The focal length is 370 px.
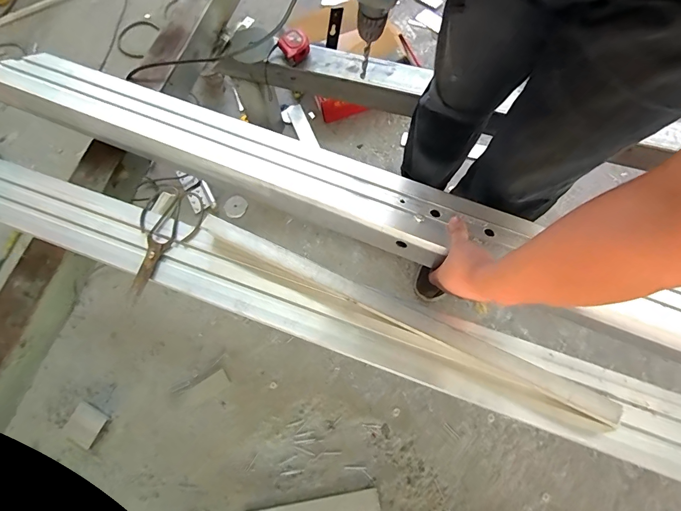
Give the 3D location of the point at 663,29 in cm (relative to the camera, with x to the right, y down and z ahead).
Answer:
(30.2, -21.1, 34.2)

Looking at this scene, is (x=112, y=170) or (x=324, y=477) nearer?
(x=112, y=170)

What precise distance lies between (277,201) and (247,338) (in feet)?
1.767

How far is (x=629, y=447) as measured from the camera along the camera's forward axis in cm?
45.6

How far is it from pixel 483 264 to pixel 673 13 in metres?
0.288

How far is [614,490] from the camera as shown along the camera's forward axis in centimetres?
85.9

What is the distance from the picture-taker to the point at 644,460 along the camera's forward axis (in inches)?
17.92

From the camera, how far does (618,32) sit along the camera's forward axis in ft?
1.200

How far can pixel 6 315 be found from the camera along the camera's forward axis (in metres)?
0.634

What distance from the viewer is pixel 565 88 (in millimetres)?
430

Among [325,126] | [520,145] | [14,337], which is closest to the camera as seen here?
[520,145]

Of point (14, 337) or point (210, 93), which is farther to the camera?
point (210, 93)

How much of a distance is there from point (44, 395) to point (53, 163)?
0.745 meters

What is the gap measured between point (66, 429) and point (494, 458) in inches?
43.81

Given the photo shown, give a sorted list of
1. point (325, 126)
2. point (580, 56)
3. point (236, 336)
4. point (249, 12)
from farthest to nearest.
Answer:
point (249, 12) → point (325, 126) → point (236, 336) → point (580, 56)

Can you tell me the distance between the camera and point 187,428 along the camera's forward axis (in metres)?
0.972

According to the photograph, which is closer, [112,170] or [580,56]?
[580,56]

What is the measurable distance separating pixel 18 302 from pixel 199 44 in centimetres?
64.0

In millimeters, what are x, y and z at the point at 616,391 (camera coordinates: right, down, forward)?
(357, 177, 473)

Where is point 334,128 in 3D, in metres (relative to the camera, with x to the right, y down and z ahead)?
(-0.019, -0.419, 1.207)

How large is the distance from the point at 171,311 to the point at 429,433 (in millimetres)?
763

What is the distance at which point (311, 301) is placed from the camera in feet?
1.778

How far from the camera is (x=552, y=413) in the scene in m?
0.472
